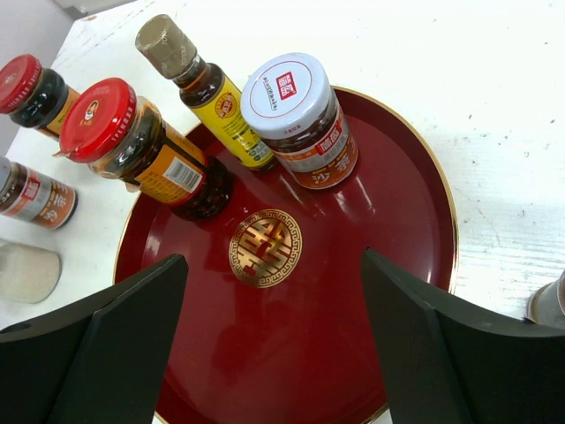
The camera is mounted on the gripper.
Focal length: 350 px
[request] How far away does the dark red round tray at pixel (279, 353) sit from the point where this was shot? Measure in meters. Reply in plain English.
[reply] The dark red round tray at pixel (279, 353) sits 0.264 meters from the camera.
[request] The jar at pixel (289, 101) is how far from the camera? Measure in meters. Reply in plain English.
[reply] The estimated depth of the jar at pixel (289, 101) from the camera is 0.220 meters.
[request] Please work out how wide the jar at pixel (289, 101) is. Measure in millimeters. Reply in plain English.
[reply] The jar at pixel (289, 101) is approximately 57 millimeters in width.
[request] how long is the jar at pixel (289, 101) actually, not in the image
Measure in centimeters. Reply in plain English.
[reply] The object referred to as the jar at pixel (289, 101) is roughly 10.6 centimeters long.
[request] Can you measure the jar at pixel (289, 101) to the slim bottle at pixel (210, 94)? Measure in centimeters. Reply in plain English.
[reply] distance from the jar at pixel (289, 101) to the slim bottle at pixel (210, 94) is roughly 6.0 centimeters
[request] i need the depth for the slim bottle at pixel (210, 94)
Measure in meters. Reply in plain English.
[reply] From where the picture was taken, the slim bottle at pixel (210, 94) is about 0.242 meters away.
